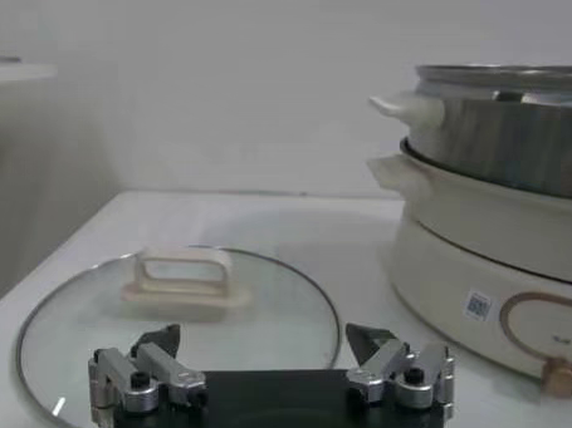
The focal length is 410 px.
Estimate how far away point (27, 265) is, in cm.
81.4
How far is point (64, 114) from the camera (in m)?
0.694
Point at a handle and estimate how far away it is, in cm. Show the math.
Position in the image: (419, 109)
Edge pixels: (377, 109), (444, 109)
Span in pixels = 444 - 377 = 67 px
Real span: about 5.0 cm
Depth = focal length * real span / span in pixels = 410 * 5.0 / 67 = 30.6 cm
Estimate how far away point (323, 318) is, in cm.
39.1
